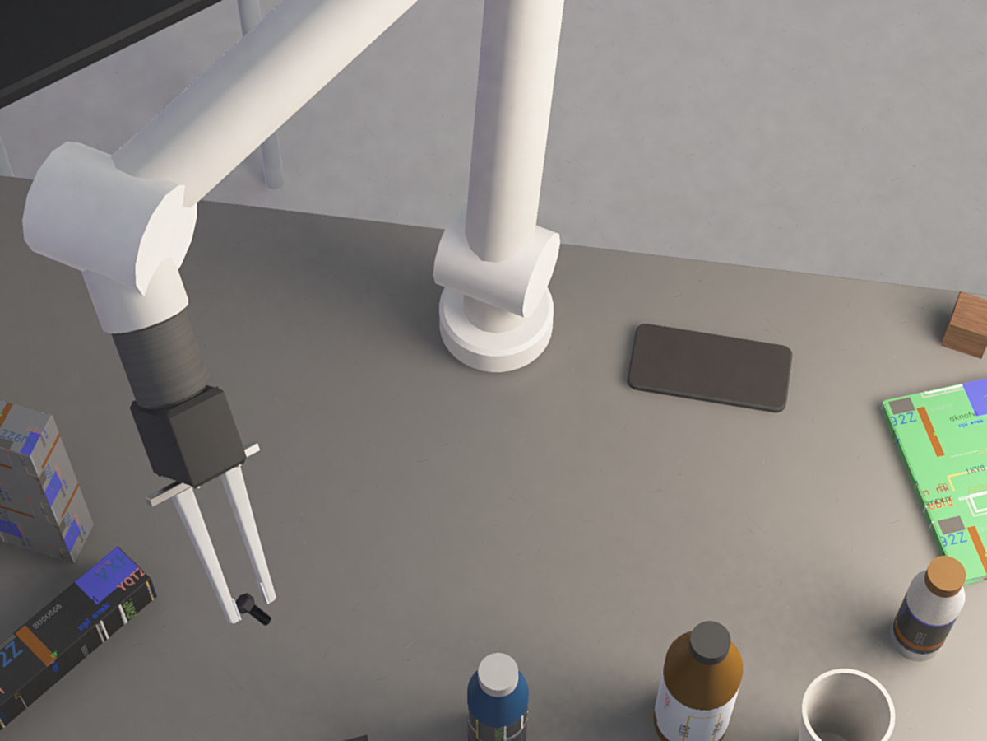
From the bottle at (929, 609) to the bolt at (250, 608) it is 0.54 metres.
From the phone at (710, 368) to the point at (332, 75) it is 0.56 metres.
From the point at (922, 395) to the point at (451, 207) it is 1.23 metres.
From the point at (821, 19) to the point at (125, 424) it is 1.67 metres.
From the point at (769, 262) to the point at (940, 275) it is 0.25 metres.
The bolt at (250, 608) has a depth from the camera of 1.36 metres.
